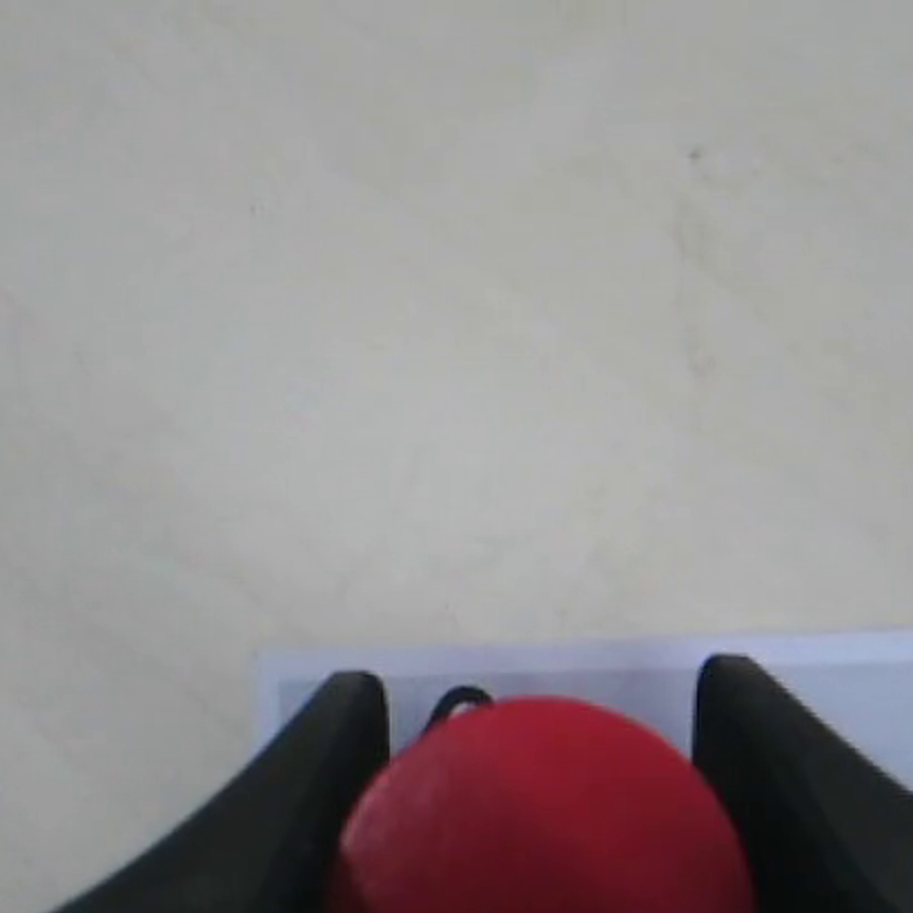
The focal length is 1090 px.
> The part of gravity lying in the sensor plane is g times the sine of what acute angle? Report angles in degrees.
22°
